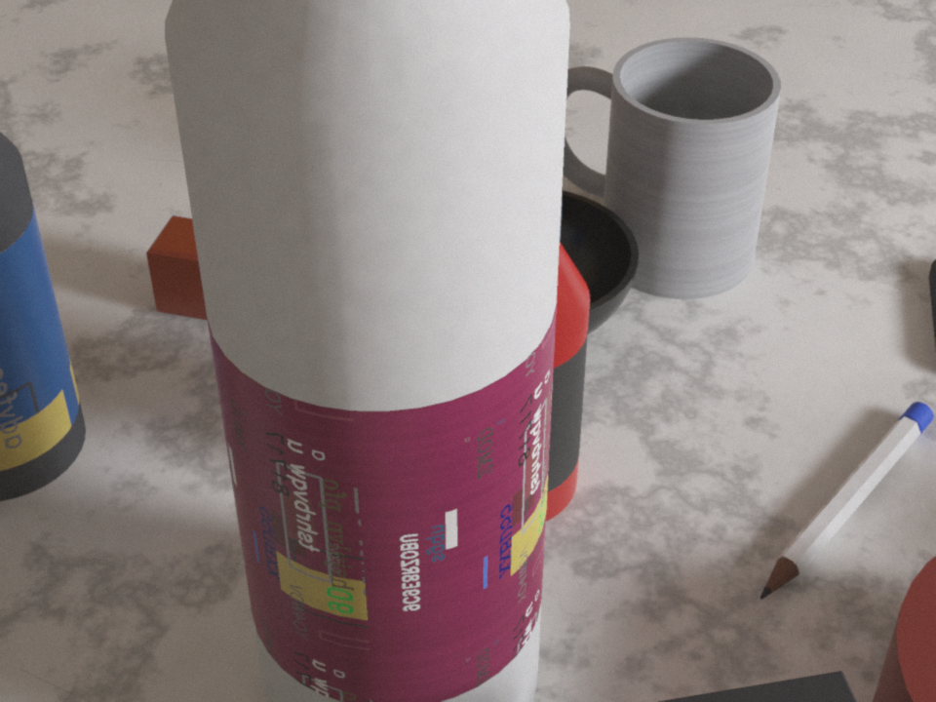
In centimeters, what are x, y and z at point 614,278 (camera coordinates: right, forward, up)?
(6.0, 60.1, 2.9)

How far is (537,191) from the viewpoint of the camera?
32.5 cm

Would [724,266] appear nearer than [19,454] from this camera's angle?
No

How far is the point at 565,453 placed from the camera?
0.507 metres

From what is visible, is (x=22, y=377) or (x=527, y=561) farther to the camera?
(x=22, y=377)

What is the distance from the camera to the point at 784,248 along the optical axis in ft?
2.111

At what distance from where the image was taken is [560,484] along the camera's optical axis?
515 millimetres

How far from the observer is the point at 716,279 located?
2.010 ft

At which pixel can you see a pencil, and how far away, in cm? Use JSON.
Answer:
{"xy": [848, 496], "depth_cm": 51.9}

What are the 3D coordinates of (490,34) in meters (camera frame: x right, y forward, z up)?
(0.005, 0.295, 0.063)

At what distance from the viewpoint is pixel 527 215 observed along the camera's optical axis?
32.5cm

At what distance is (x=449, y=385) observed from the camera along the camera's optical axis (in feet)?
1.116

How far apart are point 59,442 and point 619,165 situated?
242 mm

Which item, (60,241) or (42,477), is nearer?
(42,477)

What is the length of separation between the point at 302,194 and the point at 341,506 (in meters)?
0.093

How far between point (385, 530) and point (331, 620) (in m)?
0.042

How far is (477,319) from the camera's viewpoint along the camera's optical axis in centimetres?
33.2

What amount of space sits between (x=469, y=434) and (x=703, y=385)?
0.791 feet
